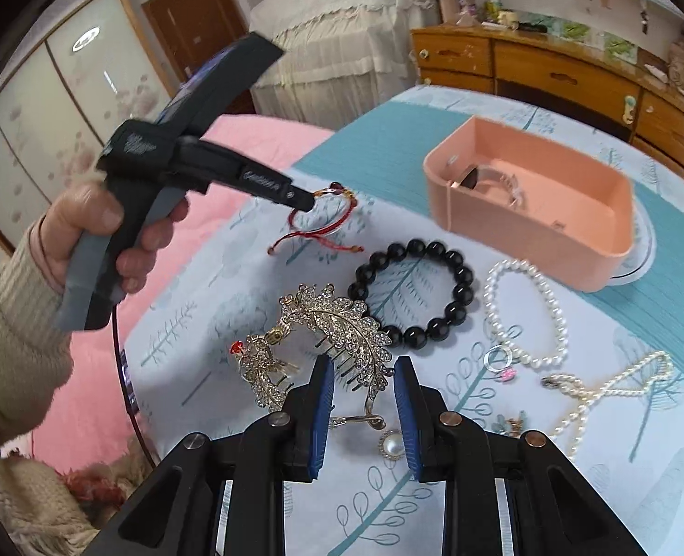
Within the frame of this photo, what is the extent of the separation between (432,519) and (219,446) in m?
0.128

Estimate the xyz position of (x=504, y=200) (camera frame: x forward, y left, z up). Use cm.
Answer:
(22.4, -14.8, 7.4)

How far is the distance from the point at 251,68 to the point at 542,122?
397mm

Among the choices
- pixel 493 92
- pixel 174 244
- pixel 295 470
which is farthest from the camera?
pixel 493 92

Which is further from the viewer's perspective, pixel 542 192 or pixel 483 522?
pixel 542 192

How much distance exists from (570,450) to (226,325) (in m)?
0.280

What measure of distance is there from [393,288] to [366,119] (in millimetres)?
327

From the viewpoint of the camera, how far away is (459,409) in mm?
144

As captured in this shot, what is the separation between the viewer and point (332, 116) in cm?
140.6

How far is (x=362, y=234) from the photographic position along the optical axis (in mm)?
250

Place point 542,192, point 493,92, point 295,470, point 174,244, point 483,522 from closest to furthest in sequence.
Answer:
point 483,522
point 295,470
point 542,192
point 174,244
point 493,92

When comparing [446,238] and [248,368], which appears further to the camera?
[446,238]

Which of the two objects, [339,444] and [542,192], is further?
[542,192]

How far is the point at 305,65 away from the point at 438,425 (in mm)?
1674

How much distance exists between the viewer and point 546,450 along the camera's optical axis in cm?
5.2

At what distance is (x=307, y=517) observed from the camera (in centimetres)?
12.9

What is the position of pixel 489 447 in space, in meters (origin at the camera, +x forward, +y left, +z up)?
(0.058, -0.039, -0.045)

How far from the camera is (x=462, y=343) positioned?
0.549 ft

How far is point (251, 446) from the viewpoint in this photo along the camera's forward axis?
0.065 metres

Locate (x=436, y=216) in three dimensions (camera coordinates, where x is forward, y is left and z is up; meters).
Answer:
(0.225, -0.078, 0.052)

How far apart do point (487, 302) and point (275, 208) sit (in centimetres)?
24.6

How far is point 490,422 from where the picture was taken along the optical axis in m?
0.133

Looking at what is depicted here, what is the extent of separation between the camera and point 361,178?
0.302m
